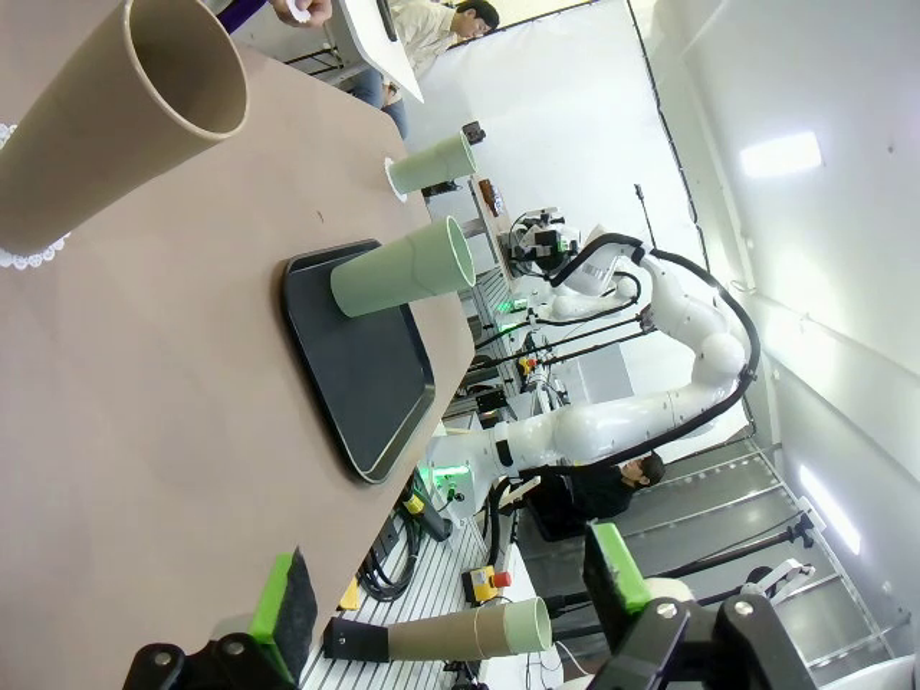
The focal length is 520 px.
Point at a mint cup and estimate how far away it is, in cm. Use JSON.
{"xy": [426, 265], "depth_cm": 54.6}
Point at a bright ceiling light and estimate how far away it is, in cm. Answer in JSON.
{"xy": [787, 154], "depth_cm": 253.6}
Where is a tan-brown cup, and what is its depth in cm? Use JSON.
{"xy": [151, 92], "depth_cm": 15.0}
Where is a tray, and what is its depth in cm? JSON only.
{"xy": [365, 362], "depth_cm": 63.8}
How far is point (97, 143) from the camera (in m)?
0.17
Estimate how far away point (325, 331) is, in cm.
55.6
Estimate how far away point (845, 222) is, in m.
2.19
